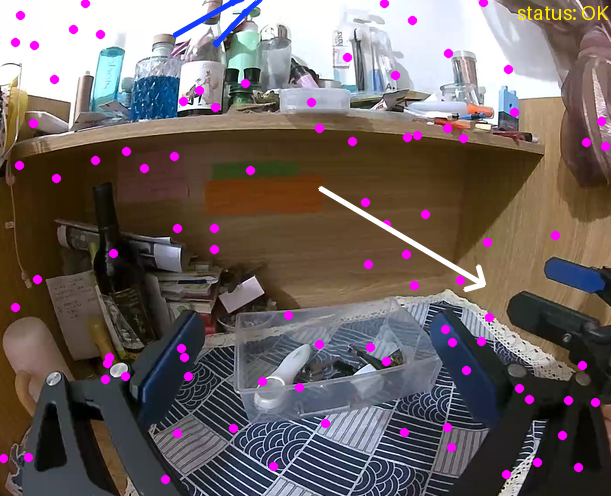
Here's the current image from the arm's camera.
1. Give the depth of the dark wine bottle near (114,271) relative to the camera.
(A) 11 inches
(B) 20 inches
(A)
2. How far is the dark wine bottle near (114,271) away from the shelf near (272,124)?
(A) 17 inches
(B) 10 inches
(B)
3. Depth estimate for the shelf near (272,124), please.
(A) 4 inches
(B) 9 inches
(B)
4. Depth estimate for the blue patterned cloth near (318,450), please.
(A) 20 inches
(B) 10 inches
(B)
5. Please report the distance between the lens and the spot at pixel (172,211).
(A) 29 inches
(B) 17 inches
(B)
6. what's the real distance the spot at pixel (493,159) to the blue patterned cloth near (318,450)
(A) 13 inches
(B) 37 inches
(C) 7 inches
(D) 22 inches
(D)
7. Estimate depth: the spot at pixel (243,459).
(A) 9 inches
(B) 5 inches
(A)
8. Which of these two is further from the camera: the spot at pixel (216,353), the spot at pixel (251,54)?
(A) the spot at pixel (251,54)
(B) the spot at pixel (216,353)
(B)
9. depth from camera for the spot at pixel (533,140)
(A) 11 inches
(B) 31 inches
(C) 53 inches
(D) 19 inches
(A)
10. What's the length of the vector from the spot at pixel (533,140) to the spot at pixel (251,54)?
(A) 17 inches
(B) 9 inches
(A)
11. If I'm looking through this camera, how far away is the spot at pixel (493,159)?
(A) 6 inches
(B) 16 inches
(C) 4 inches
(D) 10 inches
(B)
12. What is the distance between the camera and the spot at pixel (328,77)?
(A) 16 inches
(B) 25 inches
(A)
